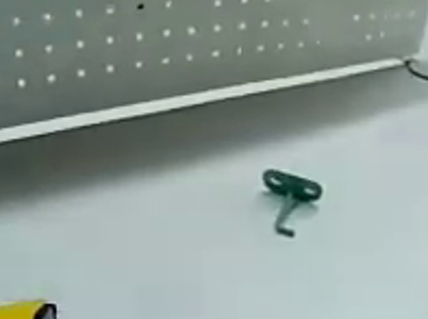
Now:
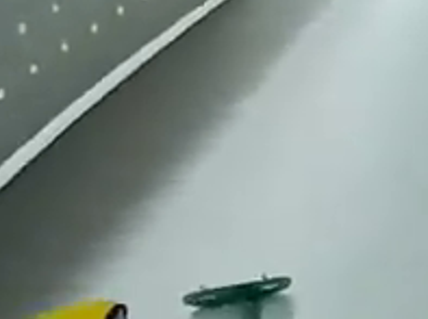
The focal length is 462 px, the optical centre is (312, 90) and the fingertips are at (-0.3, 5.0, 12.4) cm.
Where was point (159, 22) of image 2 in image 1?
[305, 67]
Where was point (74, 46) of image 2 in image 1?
[223, 56]
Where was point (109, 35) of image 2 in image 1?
[252, 60]
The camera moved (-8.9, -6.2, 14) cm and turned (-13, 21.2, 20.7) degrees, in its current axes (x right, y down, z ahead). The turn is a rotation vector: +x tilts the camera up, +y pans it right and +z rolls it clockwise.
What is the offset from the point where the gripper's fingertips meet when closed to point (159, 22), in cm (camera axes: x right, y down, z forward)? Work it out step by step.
Same point in image 1: (305, 67)
Lens distortion: too large to triangulate
Estimated depth ≈ 33.0 cm
Right of the camera ≈ -11.5 cm
Down from the camera ≈ -5.1 cm
Offset = (right, down, depth) - fingertips = (-11.5, -5.1, 33.0) - (-0.3, 5.0, 12.4) = (-11.2, -10.1, 20.6) cm
Between the fingers? no
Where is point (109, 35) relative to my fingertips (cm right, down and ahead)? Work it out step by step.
Same point in image 1: (252, 60)
Lens distortion: too large to triangulate
Estimated depth ≈ 28.0 cm
Right of the camera ≈ -13.3 cm
Down from the camera ≈ -3.6 cm
Offset = (right, down, depth) - fingertips = (-13.3, -3.6, 28.0) - (-0.3, 5.0, 12.4) = (-13.0, -8.6, 15.6) cm
Between the fingers? no
